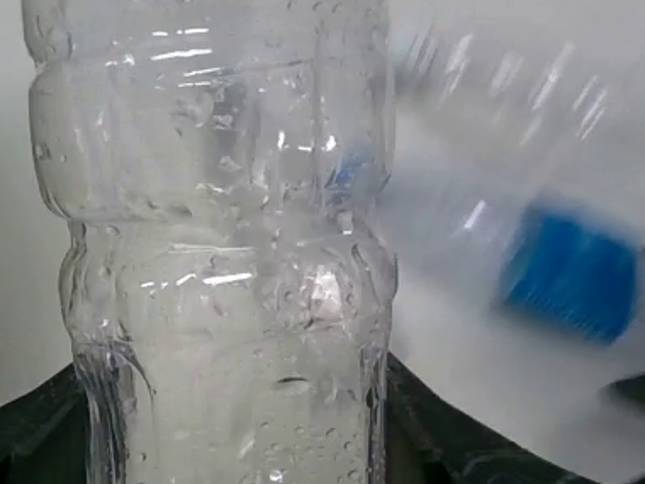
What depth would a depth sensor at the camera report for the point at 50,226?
41.8 cm
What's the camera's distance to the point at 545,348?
43.5 cm
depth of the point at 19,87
44.5 cm
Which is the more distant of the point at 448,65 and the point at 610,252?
the point at 448,65
